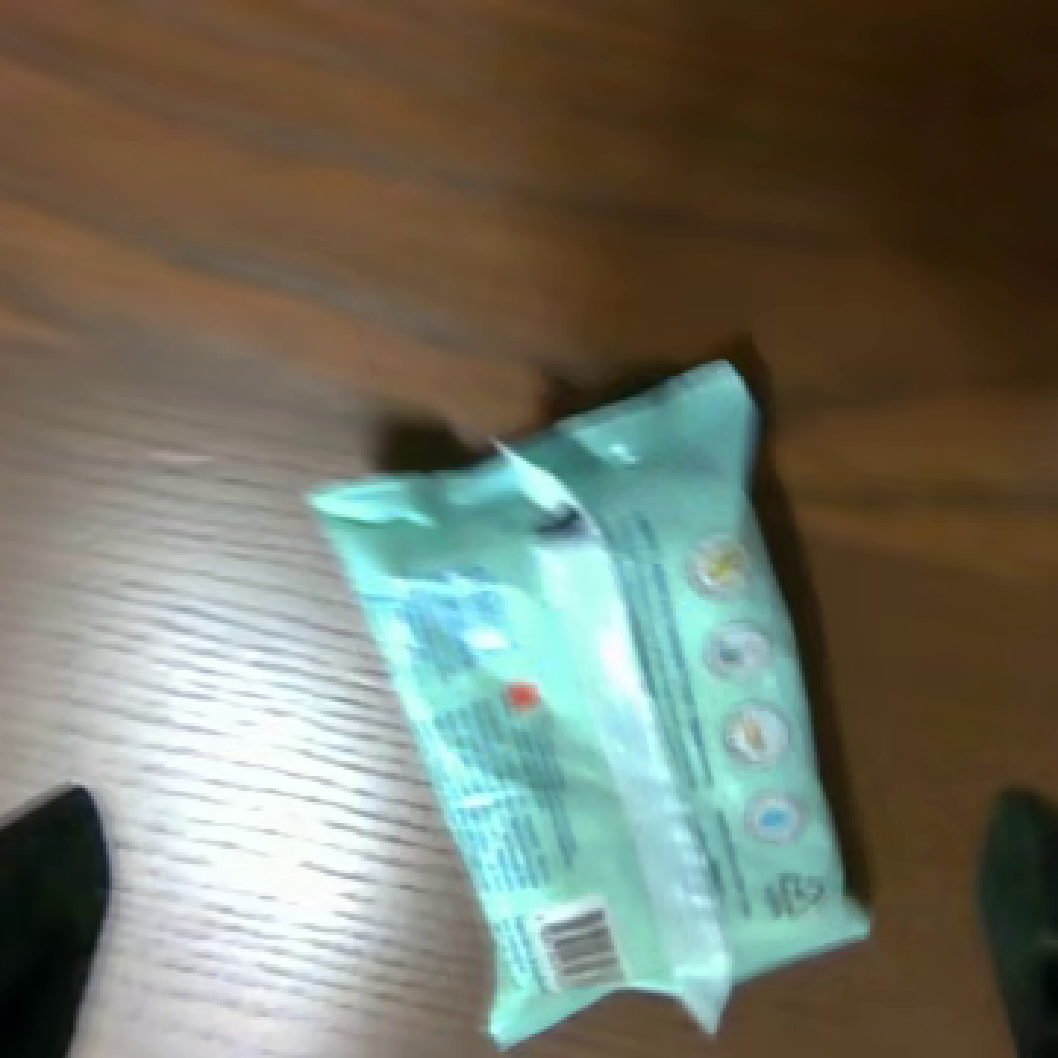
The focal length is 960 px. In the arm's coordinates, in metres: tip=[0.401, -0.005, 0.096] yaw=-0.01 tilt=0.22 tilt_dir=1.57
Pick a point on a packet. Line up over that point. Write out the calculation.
Packet: at (556, 568)
Going straight down, the gripper lands at: (535, 630)
Offset right in the picture: about 0.004 m
Offset up in the picture: about 0.011 m
Picture right, in the arm's axes = (cos(yaw), sin(yaw)) = (cos(-0.01), sin(-0.01)) = (1.000, -0.010)
Picture up, in the arm's axes = (-sin(yaw), cos(yaw)) = (0.010, 1.000)
Move = offset right * picture right + offset up * picture up = 0.004 * (1.000, -0.010) + 0.011 * (0.010, 1.000) = (0.004, 0.011) m
Goal = tip + move = (0.401, -0.005) + (0.004, 0.011) = (0.405, 0.006) m
Distance to move = sqrt(0.004^2 + 0.011^2) = 0.012 m
Lined up before the move (within 0.02 m)? 0.012 < 0.02, so yes
